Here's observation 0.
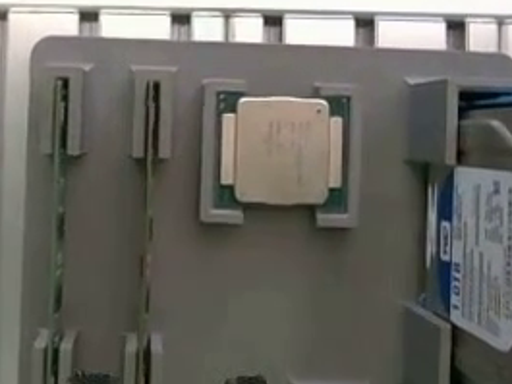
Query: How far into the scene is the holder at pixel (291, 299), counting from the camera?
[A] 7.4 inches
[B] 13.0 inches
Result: [B] 13.0 inches
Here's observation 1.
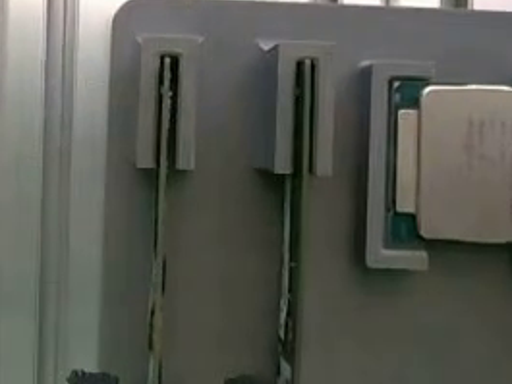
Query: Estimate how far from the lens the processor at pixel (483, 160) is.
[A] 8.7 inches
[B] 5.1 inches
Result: [A] 8.7 inches
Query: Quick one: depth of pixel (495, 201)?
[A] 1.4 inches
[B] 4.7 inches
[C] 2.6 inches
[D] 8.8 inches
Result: [D] 8.8 inches
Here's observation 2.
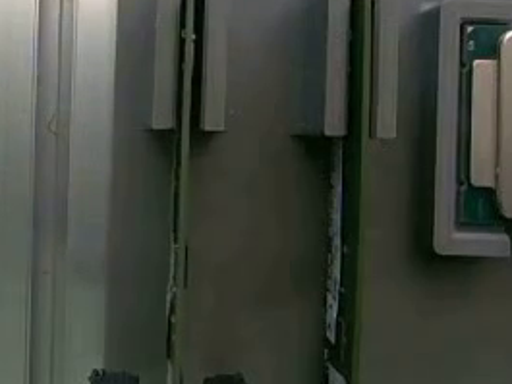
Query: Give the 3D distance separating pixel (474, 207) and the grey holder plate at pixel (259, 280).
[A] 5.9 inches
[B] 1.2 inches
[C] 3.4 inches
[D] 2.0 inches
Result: [D] 2.0 inches
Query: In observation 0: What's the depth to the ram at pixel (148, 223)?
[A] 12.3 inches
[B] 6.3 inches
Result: [A] 12.3 inches
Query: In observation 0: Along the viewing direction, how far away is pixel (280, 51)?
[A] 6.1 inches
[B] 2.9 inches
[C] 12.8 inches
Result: [C] 12.8 inches
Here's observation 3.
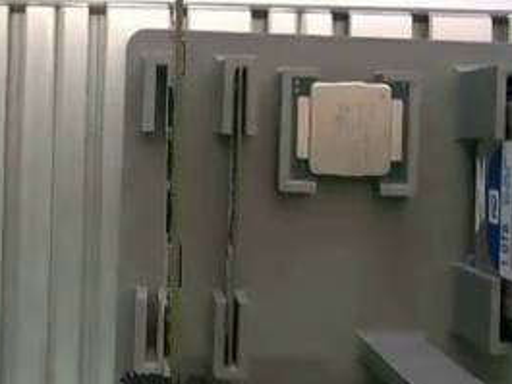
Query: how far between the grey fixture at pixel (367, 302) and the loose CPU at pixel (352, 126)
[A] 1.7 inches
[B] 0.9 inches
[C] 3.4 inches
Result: [C] 3.4 inches
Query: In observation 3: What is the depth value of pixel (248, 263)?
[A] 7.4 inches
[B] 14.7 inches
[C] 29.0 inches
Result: [B] 14.7 inches
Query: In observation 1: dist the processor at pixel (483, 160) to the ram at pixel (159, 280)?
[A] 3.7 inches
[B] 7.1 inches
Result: [A] 3.7 inches
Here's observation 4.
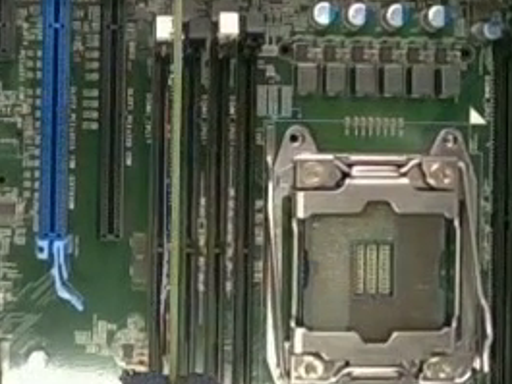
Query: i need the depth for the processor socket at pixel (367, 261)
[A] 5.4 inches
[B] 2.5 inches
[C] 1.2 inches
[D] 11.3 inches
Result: [D] 11.3 inches
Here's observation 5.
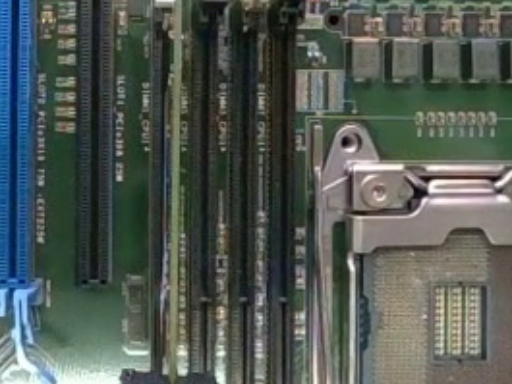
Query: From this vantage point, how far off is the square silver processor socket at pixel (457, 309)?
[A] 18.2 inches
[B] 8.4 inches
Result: [B] 8.4 inches
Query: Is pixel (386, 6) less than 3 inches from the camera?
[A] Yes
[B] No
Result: [B] No
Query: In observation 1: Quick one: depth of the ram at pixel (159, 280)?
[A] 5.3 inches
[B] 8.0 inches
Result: [B] 8.0 inches
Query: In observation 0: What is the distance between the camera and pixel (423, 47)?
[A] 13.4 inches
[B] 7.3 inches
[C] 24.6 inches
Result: [A] 13.4 inches
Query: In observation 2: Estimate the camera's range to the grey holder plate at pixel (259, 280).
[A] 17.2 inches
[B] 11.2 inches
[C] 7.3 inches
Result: [C] 7.3 inches
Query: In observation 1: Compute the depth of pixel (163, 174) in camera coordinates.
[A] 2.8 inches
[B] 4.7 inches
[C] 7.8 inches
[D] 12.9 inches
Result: [C] 7.8 inches
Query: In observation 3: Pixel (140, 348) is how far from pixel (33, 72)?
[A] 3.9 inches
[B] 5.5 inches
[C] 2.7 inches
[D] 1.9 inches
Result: [B] 5.5 inches
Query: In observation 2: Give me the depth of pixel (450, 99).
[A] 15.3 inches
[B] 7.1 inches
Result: [B] 7.1 inches
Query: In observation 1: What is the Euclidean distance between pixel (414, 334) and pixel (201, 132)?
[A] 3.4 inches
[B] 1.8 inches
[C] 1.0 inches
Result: [A] 3.4 inches
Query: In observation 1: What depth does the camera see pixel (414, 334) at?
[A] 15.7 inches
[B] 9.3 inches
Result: [B] 9.3 inches
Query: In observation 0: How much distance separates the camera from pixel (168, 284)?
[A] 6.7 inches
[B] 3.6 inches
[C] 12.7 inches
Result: [C] 12.7 inches
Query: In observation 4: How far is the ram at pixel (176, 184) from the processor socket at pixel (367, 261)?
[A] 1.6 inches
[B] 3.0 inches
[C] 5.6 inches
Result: [B] 3.0 inches
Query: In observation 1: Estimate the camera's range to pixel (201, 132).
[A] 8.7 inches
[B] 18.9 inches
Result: [A] 8.7 inches
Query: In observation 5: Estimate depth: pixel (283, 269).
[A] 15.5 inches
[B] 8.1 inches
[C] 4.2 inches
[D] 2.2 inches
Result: [B] 8.1 inches
